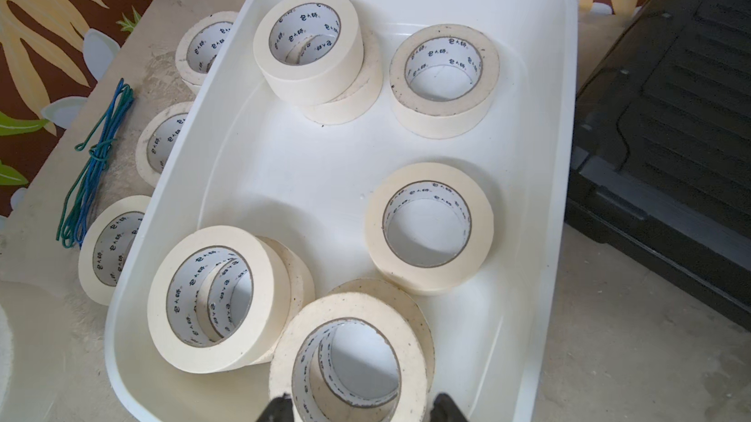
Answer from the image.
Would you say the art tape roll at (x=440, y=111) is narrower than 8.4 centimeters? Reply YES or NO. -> NO
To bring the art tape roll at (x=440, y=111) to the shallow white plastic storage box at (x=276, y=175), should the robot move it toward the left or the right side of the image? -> left
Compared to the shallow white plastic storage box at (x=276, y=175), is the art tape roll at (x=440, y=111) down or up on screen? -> up
